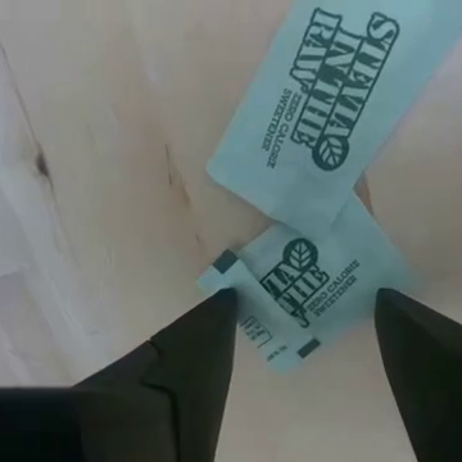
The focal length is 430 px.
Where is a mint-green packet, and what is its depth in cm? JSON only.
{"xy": [358, 51], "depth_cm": 9.1}
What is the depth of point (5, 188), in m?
0.10
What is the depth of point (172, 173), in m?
0.10
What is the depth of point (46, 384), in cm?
12.1
